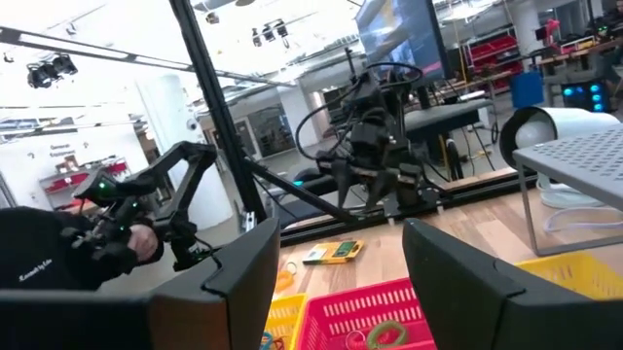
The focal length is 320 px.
Query: Can you tell me how I should move the hand, sideways, vertically and forward or back, to get to the red tray near (347, 311)? Round it.
Result: Right: 1 inch, down: 10 inches, forward: 9 inches.
